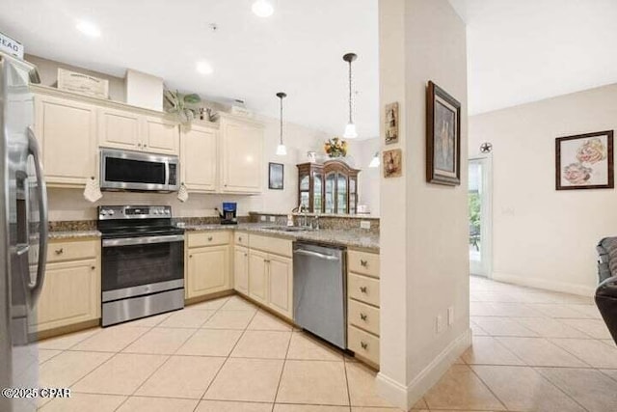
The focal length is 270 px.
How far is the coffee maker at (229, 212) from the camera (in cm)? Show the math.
Endpoints: (228, 201), (228, 224)
Physical size ≈ 31.6 cm
Apparent size = 224 − 201 = 23 px
Distance from the camera = focal length × physical size ÷ apparent size = 270 × 31.6 ÷ 23 = 371.0 cm
